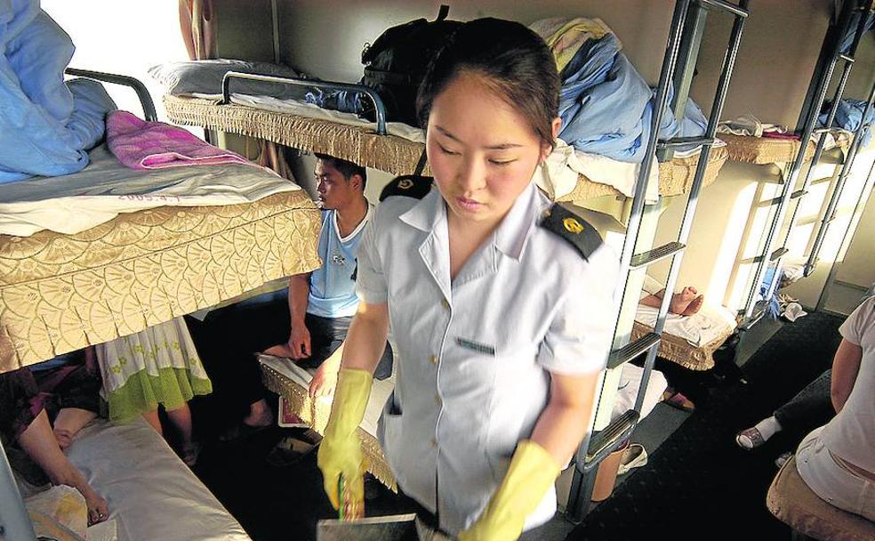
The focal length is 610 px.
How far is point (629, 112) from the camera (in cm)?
149.8
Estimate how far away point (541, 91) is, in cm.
85.8
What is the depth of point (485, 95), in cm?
84.0
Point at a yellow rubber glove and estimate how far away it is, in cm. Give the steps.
Location: (345, 440)
Opposite edges: (350, 368), (350, 516)
Apparent span = 516 - 368 = 148 px
True span ~ 26.6 cm
Distance = focal length * true span / apparent span = 610 * 26.6 / 148 = 109.6 cm
